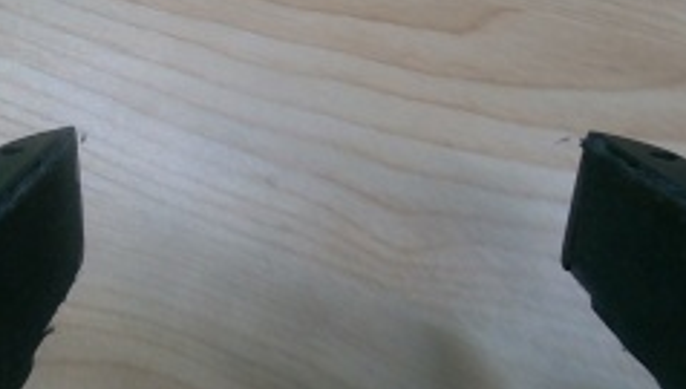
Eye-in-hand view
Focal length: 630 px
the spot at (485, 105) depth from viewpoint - 6.2 inches.
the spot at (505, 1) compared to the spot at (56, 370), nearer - The spot at (56, 370).
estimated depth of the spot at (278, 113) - 6.0 inches.
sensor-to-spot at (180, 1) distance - 6.6 inches.
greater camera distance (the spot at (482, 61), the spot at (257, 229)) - The spot at (482, 61).
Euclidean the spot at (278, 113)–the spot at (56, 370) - 3.0 inches.
